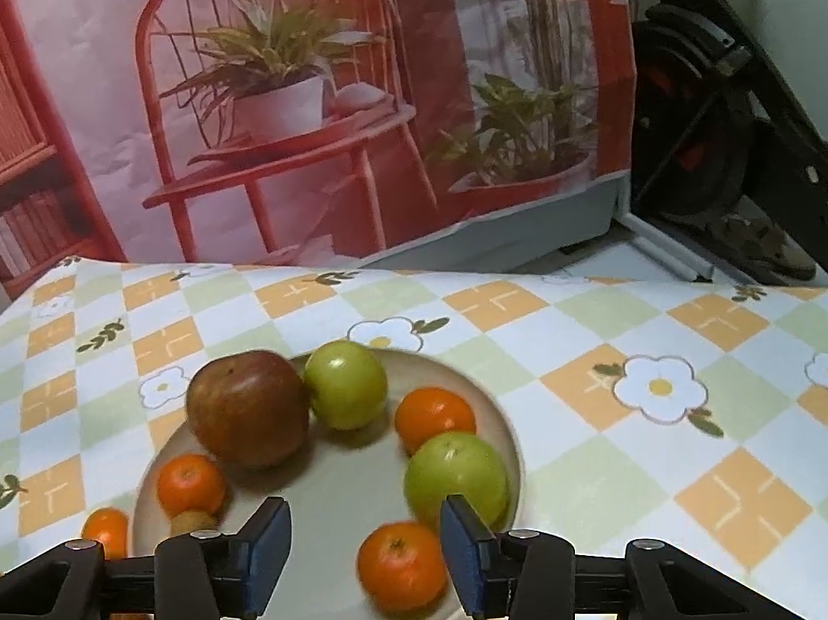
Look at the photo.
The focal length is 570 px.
3.2 in wide hole, the brown fruit at pixel (248, 405) pass or not
Answer:
Yes
How far is the beige plate from me, looking through this camera? Use inches. No need to be exact. Answer in a sentence.
Answer:
Its depth is about 11 in.
